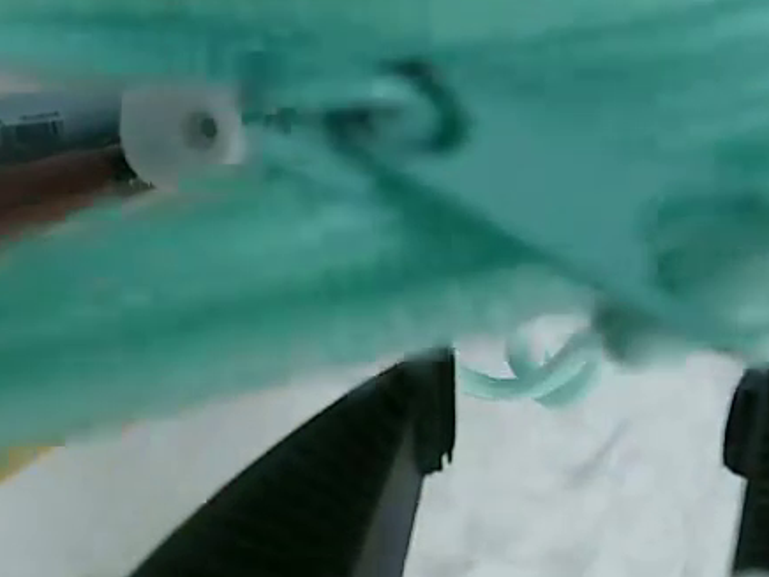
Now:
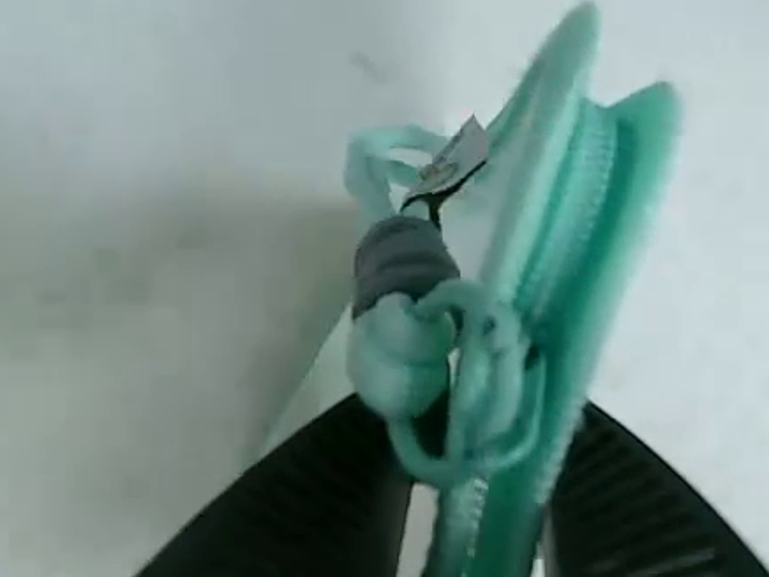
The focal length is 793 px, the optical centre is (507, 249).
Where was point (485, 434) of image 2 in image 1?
moved
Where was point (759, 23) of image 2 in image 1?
out of view
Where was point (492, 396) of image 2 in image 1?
moved
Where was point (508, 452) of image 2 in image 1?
moved
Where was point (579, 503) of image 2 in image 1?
on the gripper
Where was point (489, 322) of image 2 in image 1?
moved
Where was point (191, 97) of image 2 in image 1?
out of view
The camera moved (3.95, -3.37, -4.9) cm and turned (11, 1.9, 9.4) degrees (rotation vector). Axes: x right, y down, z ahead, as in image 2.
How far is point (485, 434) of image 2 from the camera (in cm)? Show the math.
Match in image 1: it moved, so can't triangulate
Estimated depth ≈ 10.9 cm
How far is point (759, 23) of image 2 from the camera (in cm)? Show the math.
Match in image 1: out of view, so can't triangulate
Estimated depth ≈ 34.1 cm
